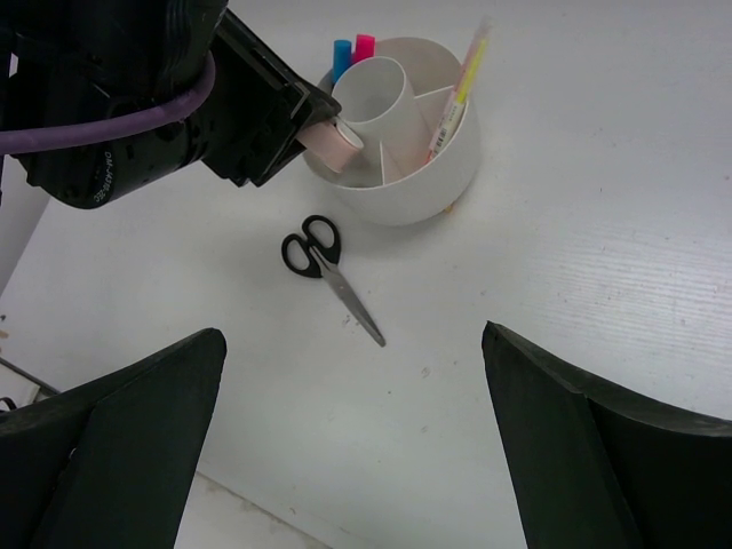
Determine the left-right offset of the pink highlighter at (364, 40) from the fingertips. Report lengths in mm. Reply in plain English.
Roughly 4 mm to the right.
Tell the distance of the fingers tips to the scissors at (324, 257). Report lengths in mm. Reply in plain English.
Looks like 307 mm.
The blue highlighter at (341, 46) closer than 500 mm to the fingertips? (yes/no)
Yes
What is the remaining forward travel for the fingers to reach the pink highlighter at (364, 40)? Report lengths in mm. Reply in plain English.
Roughly 312 mm.
